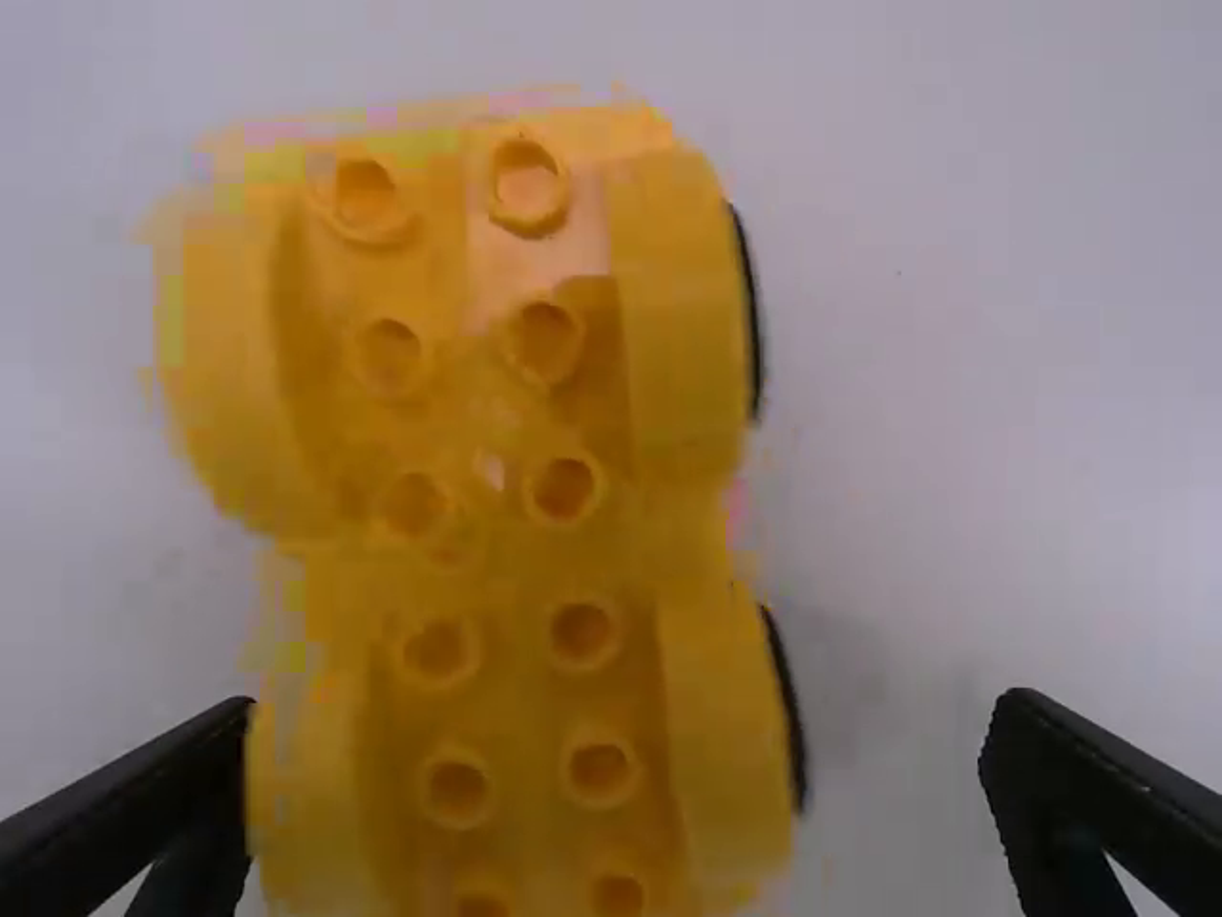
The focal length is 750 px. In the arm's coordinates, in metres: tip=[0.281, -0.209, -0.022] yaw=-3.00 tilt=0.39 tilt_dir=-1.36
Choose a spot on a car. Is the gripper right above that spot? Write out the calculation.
Car: at (499, 612)
Where the gripper would land: (631, 736)
Offset right in the picture ≈ -0.013 m
Offset up in the picture ≈ 0.020 m
Picture right, in the arm's axes = (cos(yaw), sin(yaw)) = (cos(-3.00), sin(-3.00)) = (-0.990, -0.141)
Picture up, in the arm's axes = (-sin(yaw), cos(yaw)) = (0.141, -0.990)
Move = offset right × picture right + offset up × picture up = -0.013 × (-0.990, -0.141) + 0.020 × (0.141, -0.990) = (0.016, -0.018) m
Target = tip + move = (0.281, -0.209) + (0.016, -0.018) = (0.297, -0.227) m
Length of the move = √(0.016² + (-0.018)²) = 0.024 m
Lined up (within 0.02 m)? 0.024 ≥ 0.02, so no
